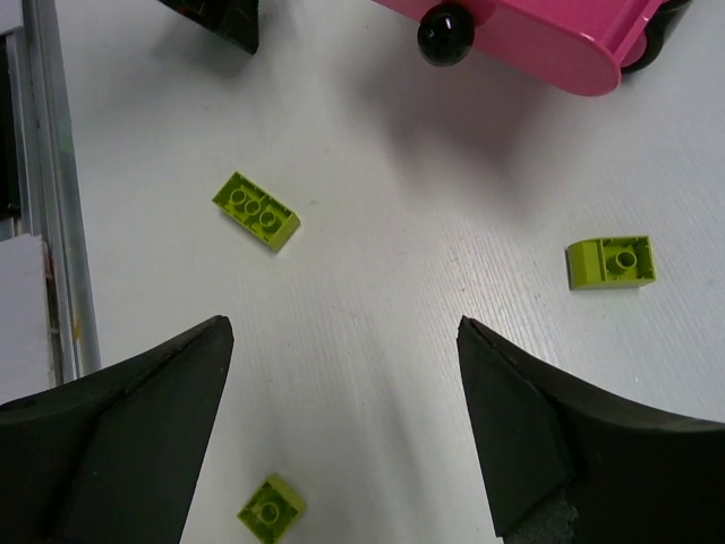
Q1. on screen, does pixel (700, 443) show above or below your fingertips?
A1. Below.

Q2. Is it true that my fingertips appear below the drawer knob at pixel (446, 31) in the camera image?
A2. Yes.

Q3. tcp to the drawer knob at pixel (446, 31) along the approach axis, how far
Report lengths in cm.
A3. 16.6 centimetres.

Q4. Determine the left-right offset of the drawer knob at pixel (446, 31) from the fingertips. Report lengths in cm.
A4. 4.9 centimetres right.

